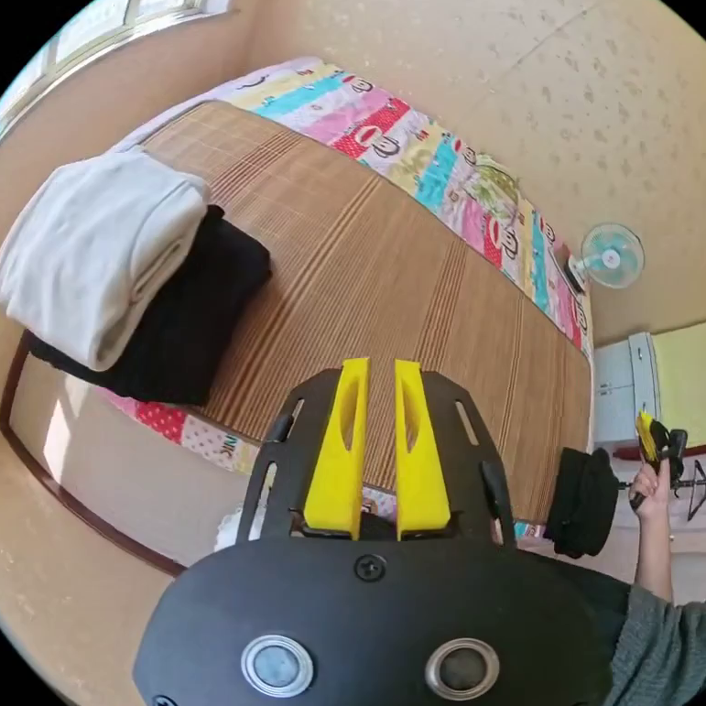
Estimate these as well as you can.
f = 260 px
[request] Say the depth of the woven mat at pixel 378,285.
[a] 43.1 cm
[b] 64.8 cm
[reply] [b]
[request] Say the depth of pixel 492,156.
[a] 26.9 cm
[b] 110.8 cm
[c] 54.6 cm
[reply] [b]
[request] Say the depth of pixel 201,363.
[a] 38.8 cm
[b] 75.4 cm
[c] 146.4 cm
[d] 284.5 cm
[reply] [a]
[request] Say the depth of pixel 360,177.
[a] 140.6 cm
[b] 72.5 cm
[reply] [b]
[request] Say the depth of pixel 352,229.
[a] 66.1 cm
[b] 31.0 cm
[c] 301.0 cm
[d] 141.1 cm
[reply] [a]
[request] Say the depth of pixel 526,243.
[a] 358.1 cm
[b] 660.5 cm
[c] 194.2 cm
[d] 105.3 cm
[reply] [d]
